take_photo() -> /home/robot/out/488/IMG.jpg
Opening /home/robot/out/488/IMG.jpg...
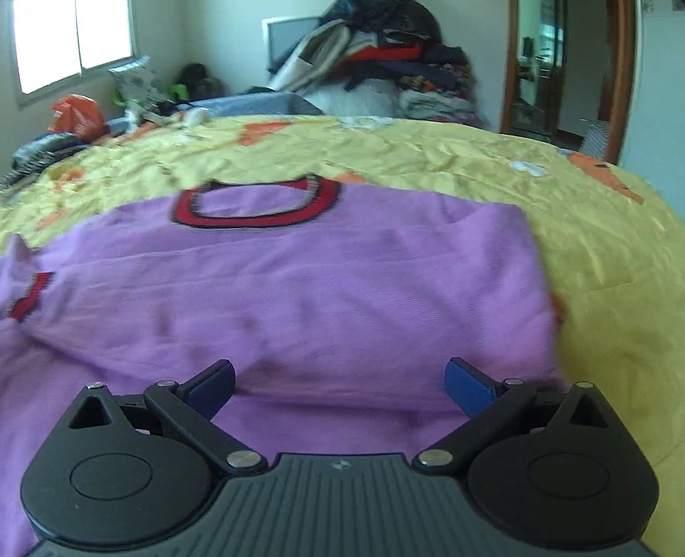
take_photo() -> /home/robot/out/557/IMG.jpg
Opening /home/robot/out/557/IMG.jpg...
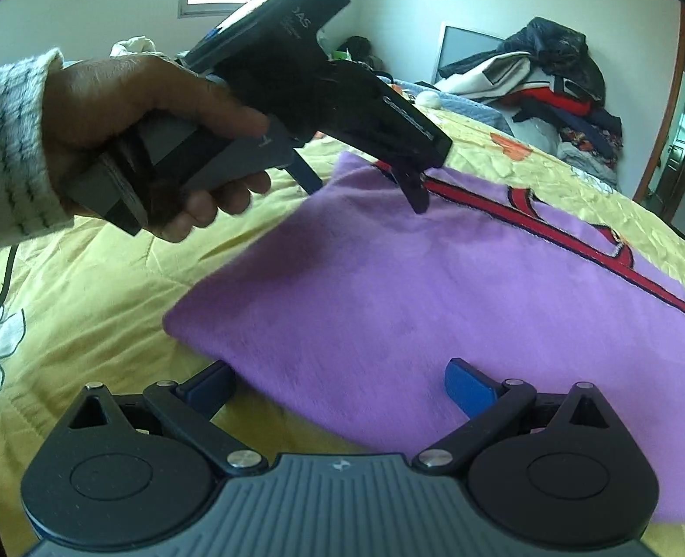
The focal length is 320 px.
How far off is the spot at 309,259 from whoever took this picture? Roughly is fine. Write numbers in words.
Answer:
one hundred ninety-seven millimetres
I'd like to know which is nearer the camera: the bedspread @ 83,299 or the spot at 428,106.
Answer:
the bedspread @ 83,299
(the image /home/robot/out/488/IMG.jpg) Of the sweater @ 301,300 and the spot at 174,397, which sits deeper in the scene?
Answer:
the sweater @ 301,300
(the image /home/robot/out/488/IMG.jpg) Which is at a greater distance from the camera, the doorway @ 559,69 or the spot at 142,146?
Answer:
the doorway @ 559,69
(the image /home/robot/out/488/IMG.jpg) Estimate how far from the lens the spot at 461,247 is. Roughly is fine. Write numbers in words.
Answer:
two hundred twenty-three millimetres
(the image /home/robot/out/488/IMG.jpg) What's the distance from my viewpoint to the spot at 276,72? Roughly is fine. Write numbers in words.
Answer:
one thousand nine hundred twenty-eight millimetres
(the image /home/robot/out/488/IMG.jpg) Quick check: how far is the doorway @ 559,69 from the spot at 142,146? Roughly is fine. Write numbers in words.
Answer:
four thousand sixty-nine millimetres
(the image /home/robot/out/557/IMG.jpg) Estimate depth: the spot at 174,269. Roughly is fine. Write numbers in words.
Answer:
one hundred ninety-six millimetres
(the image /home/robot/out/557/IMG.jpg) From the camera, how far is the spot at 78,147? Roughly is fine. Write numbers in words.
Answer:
ninety-six millimetres
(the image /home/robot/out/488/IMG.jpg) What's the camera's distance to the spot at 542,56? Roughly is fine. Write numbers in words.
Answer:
two thousand seven hundred eighty-five millimetres
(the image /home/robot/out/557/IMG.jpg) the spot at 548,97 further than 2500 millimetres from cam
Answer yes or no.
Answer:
no
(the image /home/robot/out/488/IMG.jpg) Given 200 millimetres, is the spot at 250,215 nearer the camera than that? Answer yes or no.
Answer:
no
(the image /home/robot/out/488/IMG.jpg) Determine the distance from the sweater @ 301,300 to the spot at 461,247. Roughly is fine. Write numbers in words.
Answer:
one hundred nineteen millimetres
